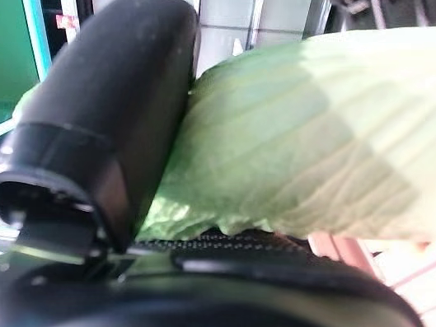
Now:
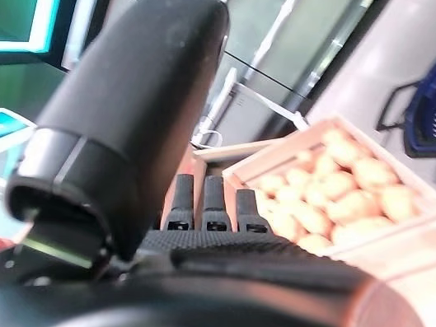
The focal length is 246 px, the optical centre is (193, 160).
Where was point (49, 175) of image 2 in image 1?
moved
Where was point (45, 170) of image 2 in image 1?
moved
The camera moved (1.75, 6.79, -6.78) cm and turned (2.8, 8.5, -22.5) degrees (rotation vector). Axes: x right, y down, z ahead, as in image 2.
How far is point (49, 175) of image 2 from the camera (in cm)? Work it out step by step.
Same point in image 1: it moved, so can't triangulate
Estimated depth ~ 4.9 cm
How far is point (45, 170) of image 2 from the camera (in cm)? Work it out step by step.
Same point in image 1: it moved, so can't triangulate
Estimated depth ~ 5.0 cm
